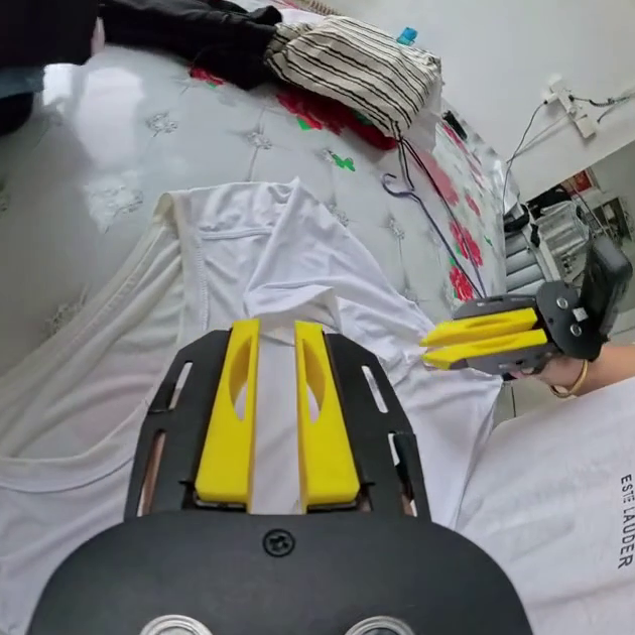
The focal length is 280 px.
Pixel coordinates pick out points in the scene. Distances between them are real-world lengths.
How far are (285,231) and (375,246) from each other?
138mm

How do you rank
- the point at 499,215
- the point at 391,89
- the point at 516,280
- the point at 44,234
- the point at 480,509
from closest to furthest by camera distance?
the point at 44,234 < the point at 480,509 < the point at 391,89 < the point at 499,215 < the point at 516,280

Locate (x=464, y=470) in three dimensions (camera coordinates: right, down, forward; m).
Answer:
(0.192, 0.191, 0.307)

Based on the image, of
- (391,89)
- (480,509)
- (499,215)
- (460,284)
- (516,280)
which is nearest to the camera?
(480,509)

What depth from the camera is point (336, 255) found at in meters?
0.295

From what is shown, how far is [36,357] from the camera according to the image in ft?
0.395

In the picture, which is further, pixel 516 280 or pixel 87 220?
pixel 516 280

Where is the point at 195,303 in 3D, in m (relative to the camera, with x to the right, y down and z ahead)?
(-0.089, -0.010, 0.195)

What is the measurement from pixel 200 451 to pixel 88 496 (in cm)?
13.6

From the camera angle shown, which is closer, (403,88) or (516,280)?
(403,88)

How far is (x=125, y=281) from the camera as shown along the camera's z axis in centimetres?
17.1

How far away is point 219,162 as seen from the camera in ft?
0.855

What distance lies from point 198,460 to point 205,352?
0.042 metres

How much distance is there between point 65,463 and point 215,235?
8.02 inches

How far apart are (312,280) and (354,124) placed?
0.396 m

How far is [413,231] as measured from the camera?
43.9 centimetres

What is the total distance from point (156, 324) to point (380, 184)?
403mm

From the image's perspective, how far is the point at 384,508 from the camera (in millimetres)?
58

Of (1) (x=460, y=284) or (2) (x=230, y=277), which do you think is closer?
(2) (x=230, y=277)

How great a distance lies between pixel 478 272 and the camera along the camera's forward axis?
0.557 meters

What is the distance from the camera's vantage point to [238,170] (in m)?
0.271

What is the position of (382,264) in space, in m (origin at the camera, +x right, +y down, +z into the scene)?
(0.082, -0.066, 0.351)

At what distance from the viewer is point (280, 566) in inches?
1.60
